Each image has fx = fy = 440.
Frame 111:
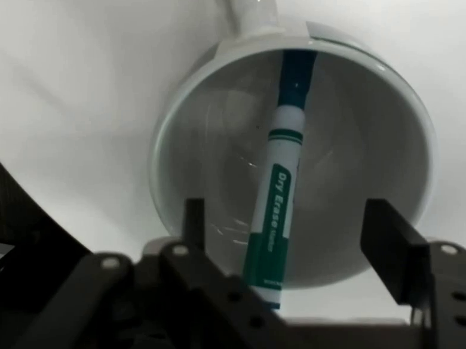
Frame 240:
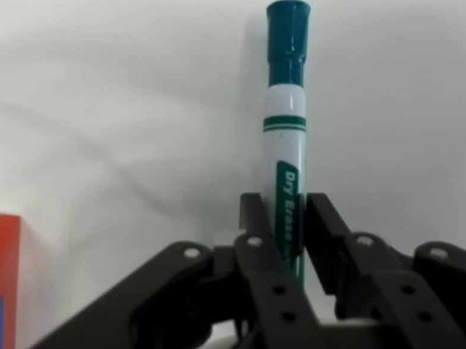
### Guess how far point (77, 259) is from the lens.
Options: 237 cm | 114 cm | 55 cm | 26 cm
26 cm

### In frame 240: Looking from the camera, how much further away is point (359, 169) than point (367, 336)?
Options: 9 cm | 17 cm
17 cm

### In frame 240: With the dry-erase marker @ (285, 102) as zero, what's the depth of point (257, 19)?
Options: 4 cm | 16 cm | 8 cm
4 cm

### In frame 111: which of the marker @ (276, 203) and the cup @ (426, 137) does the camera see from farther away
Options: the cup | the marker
the marker

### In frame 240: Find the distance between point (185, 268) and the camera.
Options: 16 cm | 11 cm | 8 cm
11 cm

